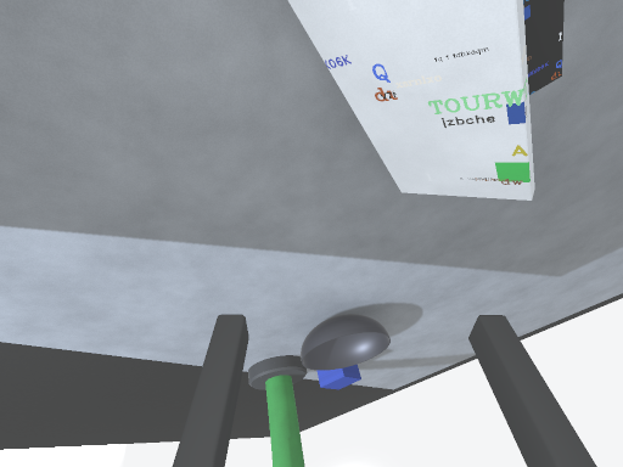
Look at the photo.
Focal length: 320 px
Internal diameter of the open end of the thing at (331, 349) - 112 mm
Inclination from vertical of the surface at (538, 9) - 90°
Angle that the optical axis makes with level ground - 39°
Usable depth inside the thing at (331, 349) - 37 mm
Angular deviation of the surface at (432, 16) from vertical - 48°
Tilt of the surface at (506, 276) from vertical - 90°
